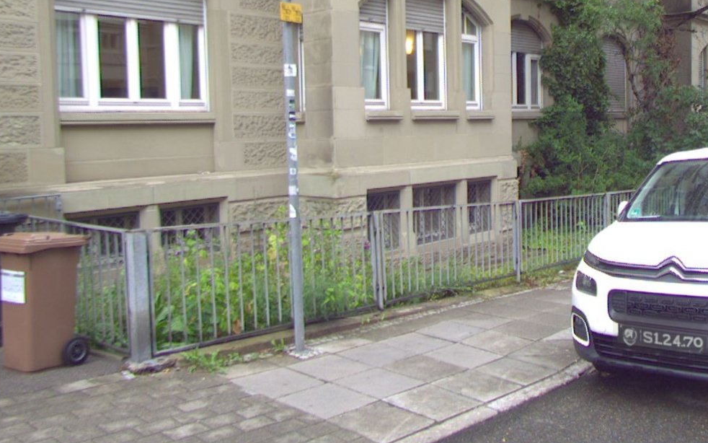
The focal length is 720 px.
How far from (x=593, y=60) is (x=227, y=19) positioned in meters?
9.56

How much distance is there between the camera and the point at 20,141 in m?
7.93

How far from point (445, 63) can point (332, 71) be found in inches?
103

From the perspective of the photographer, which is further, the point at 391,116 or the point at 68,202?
the point at 391,116

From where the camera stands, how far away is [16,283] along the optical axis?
520 cm

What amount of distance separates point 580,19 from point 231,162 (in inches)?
383

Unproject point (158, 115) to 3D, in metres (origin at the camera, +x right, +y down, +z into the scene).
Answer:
(-2.40, -1.28, 9.08)

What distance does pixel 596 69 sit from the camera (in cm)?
1619

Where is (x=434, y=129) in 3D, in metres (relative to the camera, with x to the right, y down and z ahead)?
(1.27, -1.38, 11.06)

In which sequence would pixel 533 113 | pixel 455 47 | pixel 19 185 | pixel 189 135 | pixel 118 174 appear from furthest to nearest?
pixel 533 113 > pixel 455 47 > pixel 189 135 > pixel 118 174 > pixel 19 185

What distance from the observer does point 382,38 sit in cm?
1054

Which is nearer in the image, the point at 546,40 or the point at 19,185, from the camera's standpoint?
the point at 19,185

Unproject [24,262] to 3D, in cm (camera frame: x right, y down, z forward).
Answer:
(-224, 26, 515)

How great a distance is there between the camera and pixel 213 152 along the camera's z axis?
9.70 m

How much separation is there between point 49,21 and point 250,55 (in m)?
2.61

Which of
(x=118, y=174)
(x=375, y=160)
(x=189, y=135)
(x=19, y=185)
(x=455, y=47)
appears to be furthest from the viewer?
(x=455, y=47)

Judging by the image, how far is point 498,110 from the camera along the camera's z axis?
1214cm

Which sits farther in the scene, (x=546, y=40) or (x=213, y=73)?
(x=546, y=40)

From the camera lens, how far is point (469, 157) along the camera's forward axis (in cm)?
1169

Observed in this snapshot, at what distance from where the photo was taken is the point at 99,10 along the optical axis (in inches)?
339

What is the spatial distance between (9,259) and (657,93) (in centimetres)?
1382

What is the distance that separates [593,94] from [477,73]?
4689 millimetres

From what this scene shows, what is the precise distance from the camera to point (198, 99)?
380 inches
